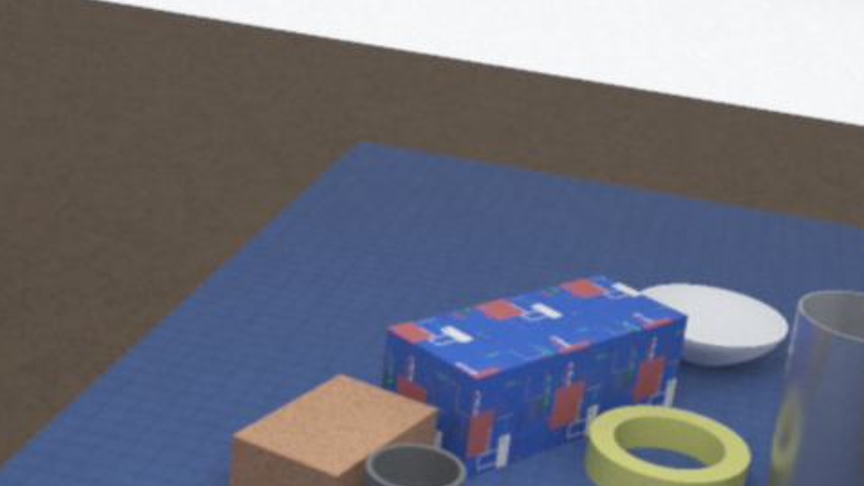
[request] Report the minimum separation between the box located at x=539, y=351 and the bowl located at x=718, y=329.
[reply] 3.8cm
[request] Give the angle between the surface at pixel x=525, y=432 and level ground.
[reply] 90°
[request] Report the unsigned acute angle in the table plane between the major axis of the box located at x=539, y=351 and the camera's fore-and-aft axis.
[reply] 46°
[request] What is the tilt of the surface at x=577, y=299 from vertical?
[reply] 90°
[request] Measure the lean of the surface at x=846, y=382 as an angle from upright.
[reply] 2°
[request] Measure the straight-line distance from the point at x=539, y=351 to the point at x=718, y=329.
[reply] 29.2cm
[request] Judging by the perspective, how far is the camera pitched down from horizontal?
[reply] 20°
